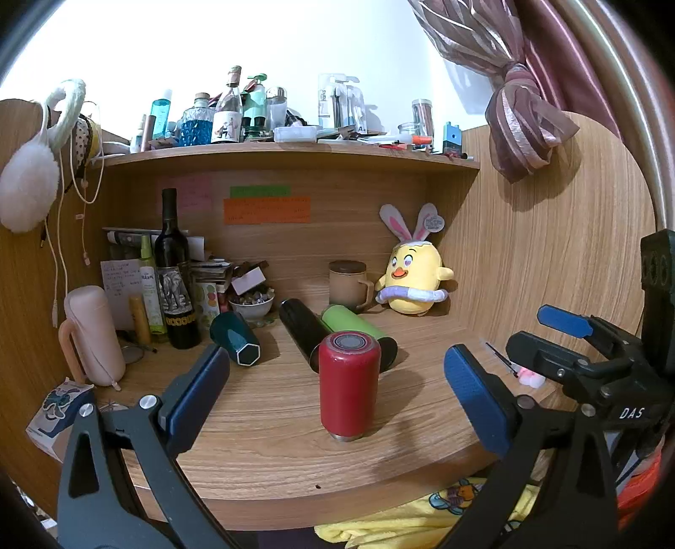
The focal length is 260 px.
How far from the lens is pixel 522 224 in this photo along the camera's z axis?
1.224 feet

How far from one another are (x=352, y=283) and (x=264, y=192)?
11.75 inches

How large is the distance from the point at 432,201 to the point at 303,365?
1.722ft

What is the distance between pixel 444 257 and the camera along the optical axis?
0.622 meters

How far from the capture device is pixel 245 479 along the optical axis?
19.0 centimetres

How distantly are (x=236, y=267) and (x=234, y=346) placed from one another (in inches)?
8.73

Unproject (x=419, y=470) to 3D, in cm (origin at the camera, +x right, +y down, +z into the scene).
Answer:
(9.0, 21.5, 21.2)

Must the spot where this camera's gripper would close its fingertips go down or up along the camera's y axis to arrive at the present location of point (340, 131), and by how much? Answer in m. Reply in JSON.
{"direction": "up", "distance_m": 0.257}

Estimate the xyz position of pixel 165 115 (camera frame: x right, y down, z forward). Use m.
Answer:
(-0.356, -0.327, 0.373)

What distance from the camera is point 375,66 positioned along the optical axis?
563mm

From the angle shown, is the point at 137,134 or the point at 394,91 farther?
the point at 394,91

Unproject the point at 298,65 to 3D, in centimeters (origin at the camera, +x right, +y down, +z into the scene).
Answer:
(-10.4, -54.9, 51.7)

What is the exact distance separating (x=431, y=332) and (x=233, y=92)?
628mm

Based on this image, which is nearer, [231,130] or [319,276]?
[231,130]

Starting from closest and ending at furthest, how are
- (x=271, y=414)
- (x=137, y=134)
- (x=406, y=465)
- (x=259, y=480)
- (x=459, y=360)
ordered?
(x=459, y=360) < (x=259, y=480) < (x=406, y=465) < (x=271, y=414) < (x=137, y=134)

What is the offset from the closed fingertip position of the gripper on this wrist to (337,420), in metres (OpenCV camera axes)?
(0.000, 0.119, 0.109)

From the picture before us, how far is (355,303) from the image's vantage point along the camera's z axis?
603 mm

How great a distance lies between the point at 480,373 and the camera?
0.270 ft

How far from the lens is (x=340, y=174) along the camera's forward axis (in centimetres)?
61.1

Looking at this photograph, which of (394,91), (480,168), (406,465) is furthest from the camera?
(394,91)

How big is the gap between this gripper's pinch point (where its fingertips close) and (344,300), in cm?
47.3

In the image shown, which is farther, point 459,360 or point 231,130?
point 231,130

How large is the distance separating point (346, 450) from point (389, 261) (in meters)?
0.534

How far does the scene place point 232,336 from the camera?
1.276ft

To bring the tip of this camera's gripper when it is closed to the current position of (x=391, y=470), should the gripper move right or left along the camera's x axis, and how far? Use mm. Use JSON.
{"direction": "right", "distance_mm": 58}

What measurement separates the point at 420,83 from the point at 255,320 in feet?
2.671

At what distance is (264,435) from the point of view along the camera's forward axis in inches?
10.19
